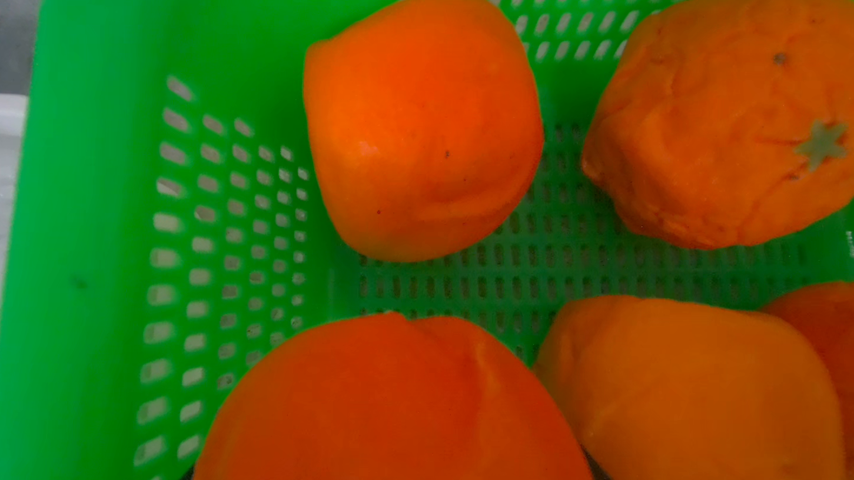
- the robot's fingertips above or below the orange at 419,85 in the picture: below
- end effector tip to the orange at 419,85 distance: 3 inches
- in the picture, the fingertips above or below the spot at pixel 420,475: above
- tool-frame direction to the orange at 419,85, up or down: up
